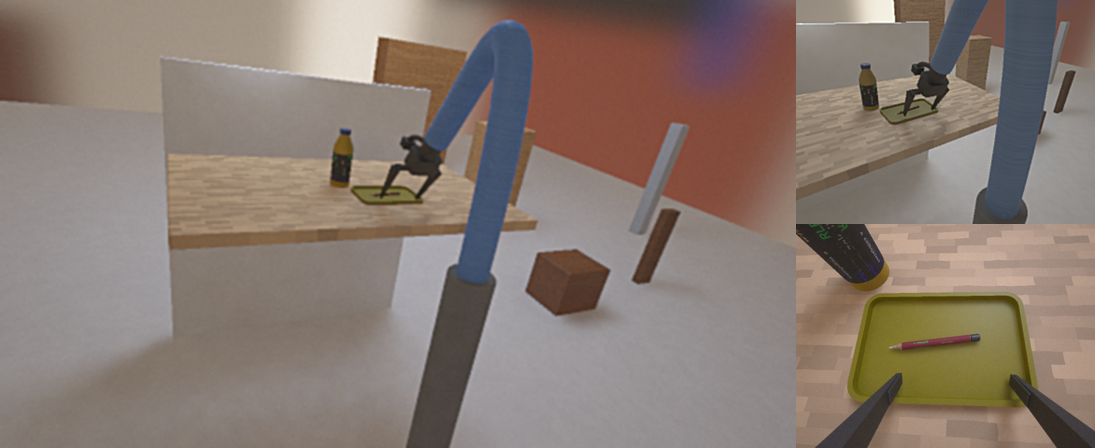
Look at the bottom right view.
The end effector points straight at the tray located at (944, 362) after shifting 1cm left and 1cm up.
